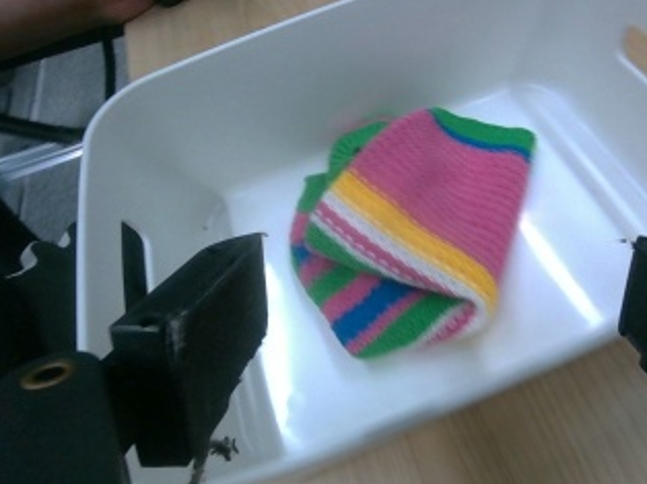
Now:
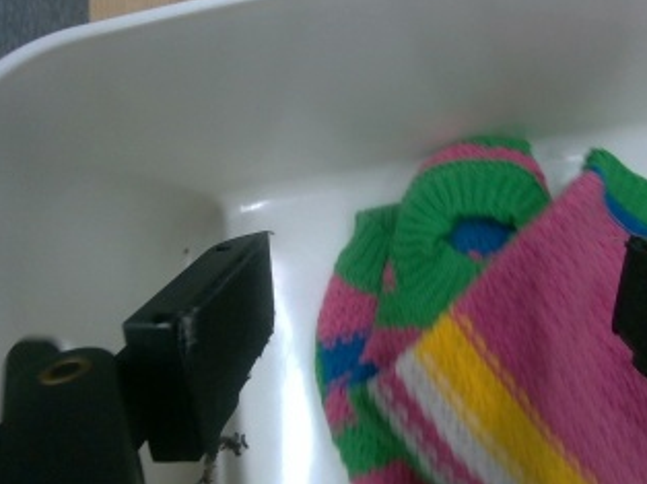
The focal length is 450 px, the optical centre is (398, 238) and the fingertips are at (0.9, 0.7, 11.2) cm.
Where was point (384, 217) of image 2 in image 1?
[322, 176]
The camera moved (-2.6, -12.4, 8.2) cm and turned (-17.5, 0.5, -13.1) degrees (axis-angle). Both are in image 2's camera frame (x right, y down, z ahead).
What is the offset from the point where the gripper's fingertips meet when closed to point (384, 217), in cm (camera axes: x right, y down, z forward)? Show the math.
Same point in image 1: (322, 176)
Lens distortion: small
Corrected for the turn = (322, 176) rotated by (17.5, -0.5, 13.1) degrees = (345, 7)
Disparity in y = 7 - 217 = -210 px
Pixels from centre = 7 - 238 = -231 px
Depth = (focal length · move down - pixels from centre · move ahead) / disparity = (450 · (-12.4) - (-231) · 8.2) / (-210) = (-5580 - (-1894.2)) / (-210) = -3685.8 / (-210) = 17.6 cm
Right of the camera = (x - centre x) · depth / focal length = (384 - 398) · 17.6 / 450 = -0.5 cm
Down from the camera = (y - centre y) · depth / focal length = (217 - 238) · 17.6 / 450 = -0.8 cm
From the fingertips = (right, down, depth) - fingertips = (-0.5, -0.8, 17.6) - (0.9, 0.7, 11.2) = (-1.4, -1.5, 6.4) cm
Between the fingers? no
